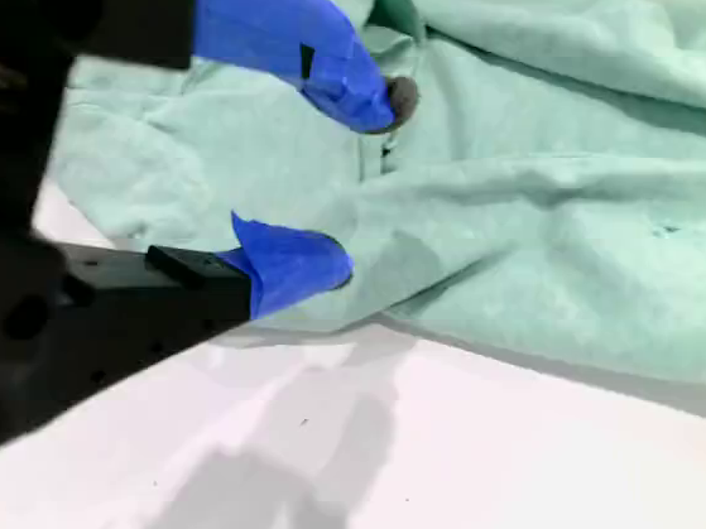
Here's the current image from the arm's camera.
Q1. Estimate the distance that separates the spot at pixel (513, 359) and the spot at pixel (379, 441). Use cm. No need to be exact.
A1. Approx. 5 centimetres.

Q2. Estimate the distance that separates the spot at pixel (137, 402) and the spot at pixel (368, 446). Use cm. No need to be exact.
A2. Approx. 9 centimetres.

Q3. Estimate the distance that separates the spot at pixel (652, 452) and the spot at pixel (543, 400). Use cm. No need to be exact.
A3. Approx. 3 centimetres.

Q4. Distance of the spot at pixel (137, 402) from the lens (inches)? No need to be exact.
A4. Approx. 8 inches.

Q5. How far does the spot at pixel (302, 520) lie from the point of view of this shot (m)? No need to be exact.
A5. Approx. 0.17 metres.

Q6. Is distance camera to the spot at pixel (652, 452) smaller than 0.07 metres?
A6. No.

